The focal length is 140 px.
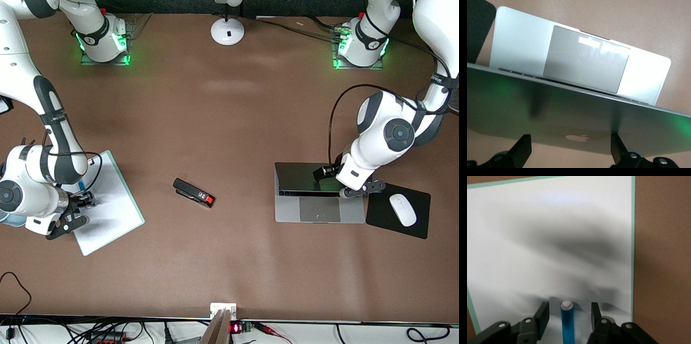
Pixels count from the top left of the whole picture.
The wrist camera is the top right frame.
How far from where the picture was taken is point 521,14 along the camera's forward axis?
0.671 feet

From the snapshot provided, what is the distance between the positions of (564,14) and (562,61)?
75 mm

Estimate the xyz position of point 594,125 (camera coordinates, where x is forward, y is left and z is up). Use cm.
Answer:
(13.5, -1.5, -4.0)

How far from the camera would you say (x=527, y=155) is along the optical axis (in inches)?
5.51

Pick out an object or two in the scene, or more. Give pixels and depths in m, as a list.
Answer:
- lid (572, 112): 0.112 m

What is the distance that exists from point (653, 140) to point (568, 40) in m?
0.183

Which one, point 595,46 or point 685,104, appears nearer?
point 595,46

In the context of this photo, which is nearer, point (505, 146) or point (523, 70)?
point (523, 70)

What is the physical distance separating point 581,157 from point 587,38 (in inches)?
9.07

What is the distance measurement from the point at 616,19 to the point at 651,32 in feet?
0.221

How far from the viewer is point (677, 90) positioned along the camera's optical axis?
0.269 meters

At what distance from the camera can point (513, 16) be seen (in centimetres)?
20.4

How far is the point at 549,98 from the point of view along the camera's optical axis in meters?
0.096

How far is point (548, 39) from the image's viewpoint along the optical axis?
216 millimetres

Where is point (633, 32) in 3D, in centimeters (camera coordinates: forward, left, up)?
(23.7, -9.5, 9.3)

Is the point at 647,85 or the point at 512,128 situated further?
the point at 647,85

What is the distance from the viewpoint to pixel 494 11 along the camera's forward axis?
0.206 meters

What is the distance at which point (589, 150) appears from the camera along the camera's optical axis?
25.7 cm
